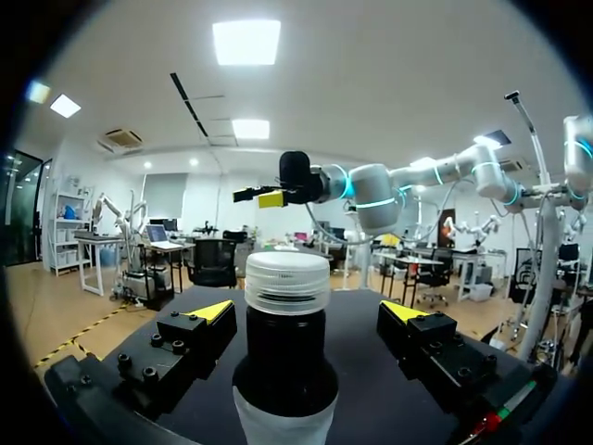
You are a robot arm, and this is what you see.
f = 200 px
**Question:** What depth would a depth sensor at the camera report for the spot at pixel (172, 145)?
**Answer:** Roughly 9.1 ft

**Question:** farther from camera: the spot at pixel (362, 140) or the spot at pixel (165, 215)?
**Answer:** The spot at pixel (165, 215)

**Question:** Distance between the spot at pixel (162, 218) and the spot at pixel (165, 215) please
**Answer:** Roughly 0.4 ft

